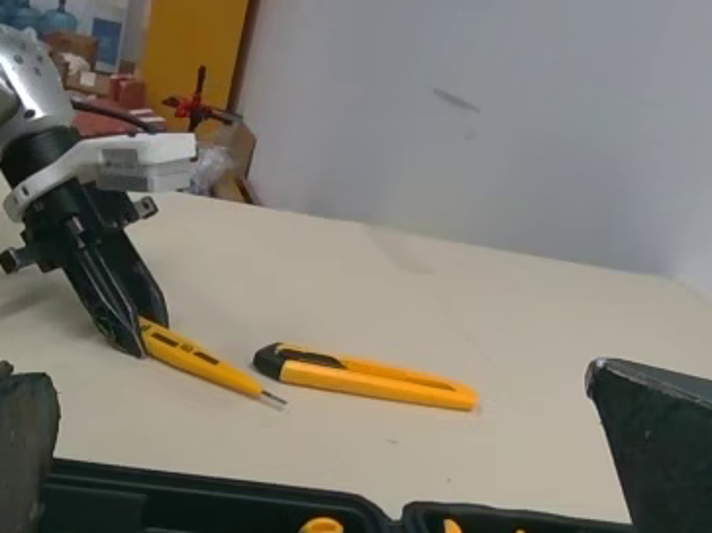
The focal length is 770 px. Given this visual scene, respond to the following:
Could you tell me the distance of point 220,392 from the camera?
418 millimetres

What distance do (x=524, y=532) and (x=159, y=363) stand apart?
0.699 feet

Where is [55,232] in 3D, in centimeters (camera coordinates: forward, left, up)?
(41.6, 16.7, 1.9)

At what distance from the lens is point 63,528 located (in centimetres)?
25.8

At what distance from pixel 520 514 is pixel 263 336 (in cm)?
21.6

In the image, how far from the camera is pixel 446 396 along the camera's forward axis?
18.81 inches

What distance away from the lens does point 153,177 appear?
396 mm

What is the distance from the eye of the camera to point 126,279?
43.5 centimetres

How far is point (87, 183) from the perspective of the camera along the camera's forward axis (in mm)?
418

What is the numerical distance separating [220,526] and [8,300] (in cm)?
22.5

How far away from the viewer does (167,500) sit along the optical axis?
0.946 feet

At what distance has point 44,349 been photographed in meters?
0.400

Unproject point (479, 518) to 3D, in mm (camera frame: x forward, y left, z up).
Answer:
(327, -52, -107)

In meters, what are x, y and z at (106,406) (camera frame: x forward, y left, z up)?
(0.373, 0.125, -0.070)

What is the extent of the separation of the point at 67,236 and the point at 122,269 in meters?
0.037

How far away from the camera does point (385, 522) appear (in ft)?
0.999
